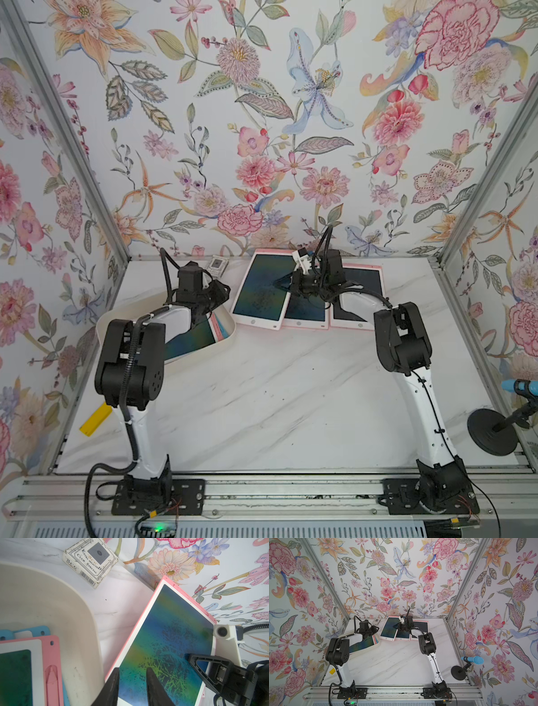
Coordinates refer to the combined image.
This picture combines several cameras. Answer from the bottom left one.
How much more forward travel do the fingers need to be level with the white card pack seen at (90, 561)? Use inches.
5.2 in.
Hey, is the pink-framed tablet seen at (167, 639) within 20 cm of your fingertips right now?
Yep.
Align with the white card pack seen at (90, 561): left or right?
Left.
